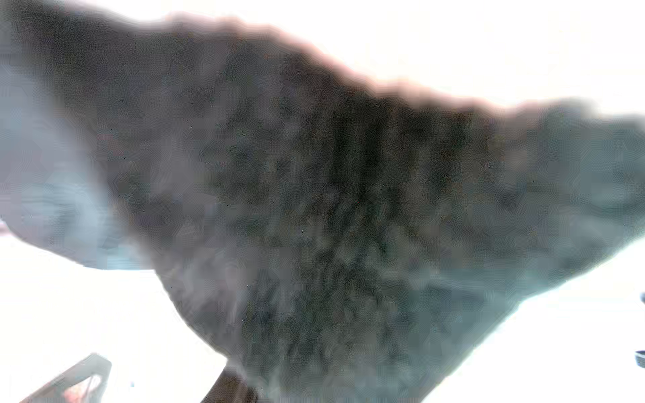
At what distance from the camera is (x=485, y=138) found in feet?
0.321

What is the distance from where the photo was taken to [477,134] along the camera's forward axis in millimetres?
98
